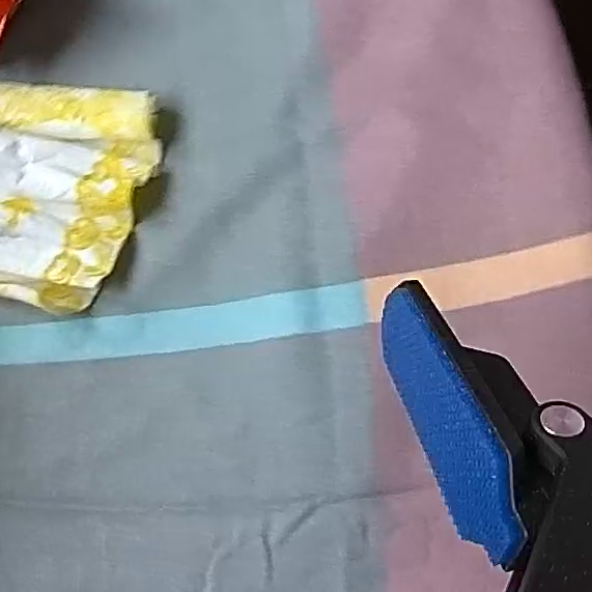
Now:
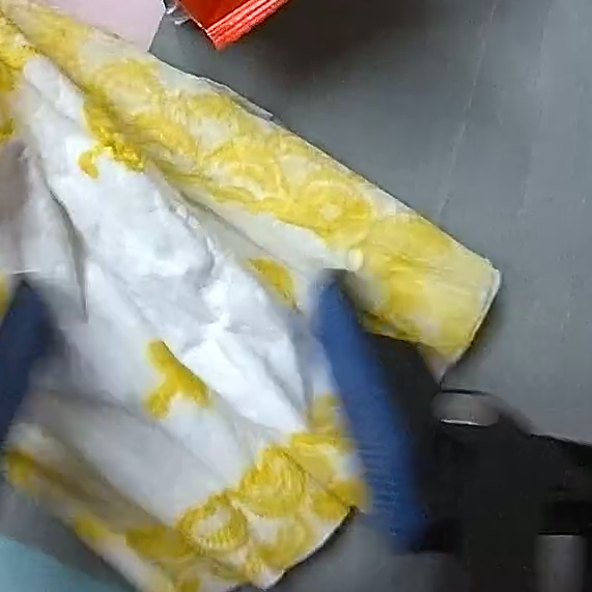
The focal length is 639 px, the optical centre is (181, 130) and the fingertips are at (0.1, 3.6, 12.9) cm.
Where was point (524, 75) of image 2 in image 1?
out of view
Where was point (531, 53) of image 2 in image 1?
out of view
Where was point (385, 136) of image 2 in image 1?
[94, 61]
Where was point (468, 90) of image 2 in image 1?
[129, 17]
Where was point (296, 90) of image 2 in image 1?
[47, 66]
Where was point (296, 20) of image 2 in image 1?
[37, 36]
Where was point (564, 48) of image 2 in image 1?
out of view
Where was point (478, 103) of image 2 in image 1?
[137, 19]
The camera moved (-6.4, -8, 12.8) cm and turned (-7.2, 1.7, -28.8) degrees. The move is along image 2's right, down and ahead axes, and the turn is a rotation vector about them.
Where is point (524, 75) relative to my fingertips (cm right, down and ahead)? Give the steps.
Match in image 1: out of view, so can't triangulate
Estimated depth ≈ 14.1 cm
Right of the camera ≈ 8.5 cm
Down from the camera ≈ -1.4 cm
From the fingertips = (right, down, depth) - fingertips = (8.5, -1.4, 14.1) - (0.1, 3.6, 12.9) = (8.4, -5.0, 1.2) cm
If I closed now, would that point be between the fingertips? no
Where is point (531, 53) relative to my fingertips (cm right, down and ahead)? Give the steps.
Match in image 1: out of view, so can't triangulate
Estimated depth ≈ 14.3 cm
Right of the camera ≈ 8.8 cm
Down from the camera ≈ -1.9 cm
From the fingertips = (right, down, depth) - fingertips = (8.8, -1.9, 14.3) - (0.1, 3.6, 12.9) = (8.7, -5.5, 1.4) cm
If I closed now, would that point be between the fingertips? no
